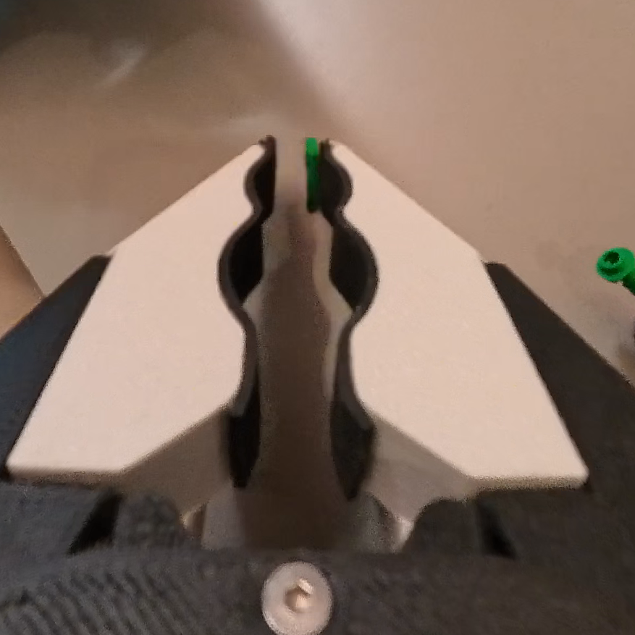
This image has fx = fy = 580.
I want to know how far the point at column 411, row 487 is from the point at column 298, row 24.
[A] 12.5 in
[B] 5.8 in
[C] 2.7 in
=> B
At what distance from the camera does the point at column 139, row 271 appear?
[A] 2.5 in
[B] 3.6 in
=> B
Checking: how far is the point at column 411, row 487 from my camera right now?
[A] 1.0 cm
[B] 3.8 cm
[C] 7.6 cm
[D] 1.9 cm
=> C
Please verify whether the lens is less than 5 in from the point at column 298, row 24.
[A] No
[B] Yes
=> A
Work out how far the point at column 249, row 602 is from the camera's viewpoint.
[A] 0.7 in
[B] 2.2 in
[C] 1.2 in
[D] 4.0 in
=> B
